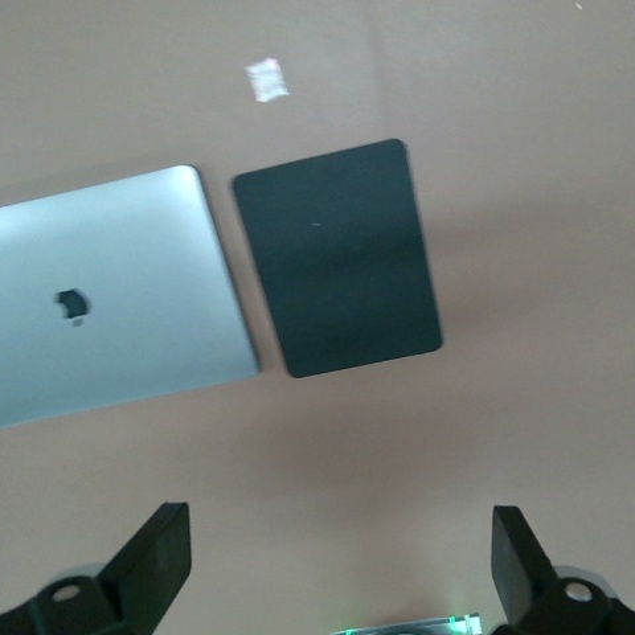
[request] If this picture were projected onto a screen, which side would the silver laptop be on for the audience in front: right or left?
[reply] left
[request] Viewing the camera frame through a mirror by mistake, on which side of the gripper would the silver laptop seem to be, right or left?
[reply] right
